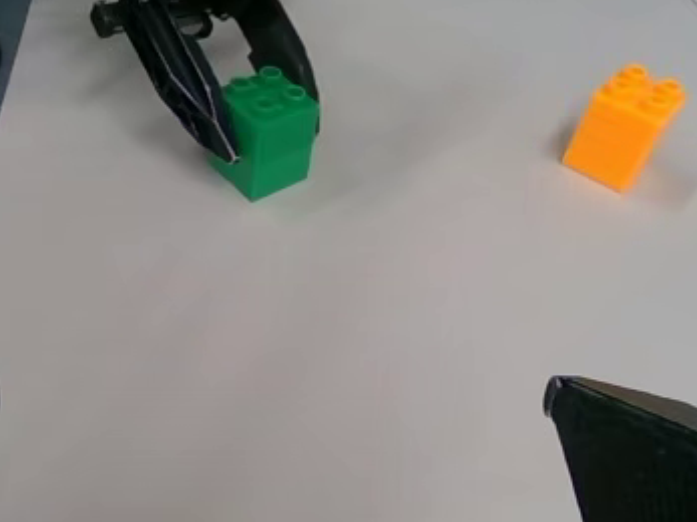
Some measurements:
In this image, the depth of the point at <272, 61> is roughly 35.4 cm.
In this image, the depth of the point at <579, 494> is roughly 9.9 cm.
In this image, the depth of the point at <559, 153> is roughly 38.6 cm.
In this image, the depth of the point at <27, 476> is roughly 22.3 cm.
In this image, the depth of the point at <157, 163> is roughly 34.4 cm.
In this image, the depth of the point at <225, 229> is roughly 31.7 cm.
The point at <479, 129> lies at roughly 39.2 cm from the camera.
